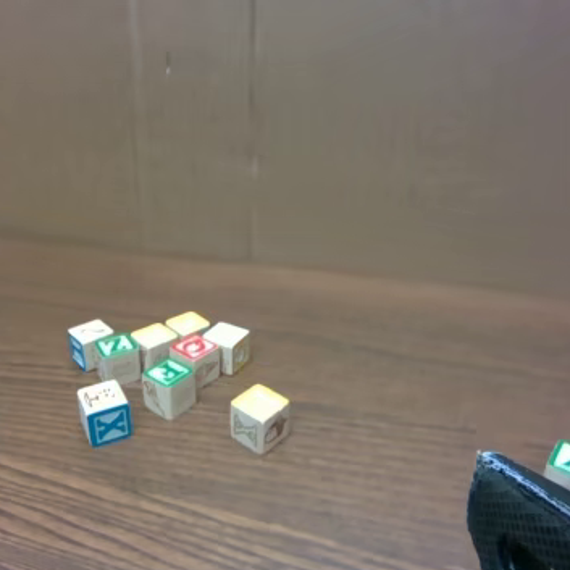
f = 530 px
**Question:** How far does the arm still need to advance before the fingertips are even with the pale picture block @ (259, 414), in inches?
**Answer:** 8.2in

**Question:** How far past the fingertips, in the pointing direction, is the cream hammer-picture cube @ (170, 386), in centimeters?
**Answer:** 24.2cm

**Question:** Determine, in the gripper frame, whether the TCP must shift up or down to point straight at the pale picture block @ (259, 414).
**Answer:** down

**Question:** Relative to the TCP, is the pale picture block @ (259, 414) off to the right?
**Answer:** yes

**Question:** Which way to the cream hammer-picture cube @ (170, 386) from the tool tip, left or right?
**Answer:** left

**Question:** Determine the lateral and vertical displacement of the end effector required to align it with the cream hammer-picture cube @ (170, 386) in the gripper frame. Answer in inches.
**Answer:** 1.3in left and 5.9in down

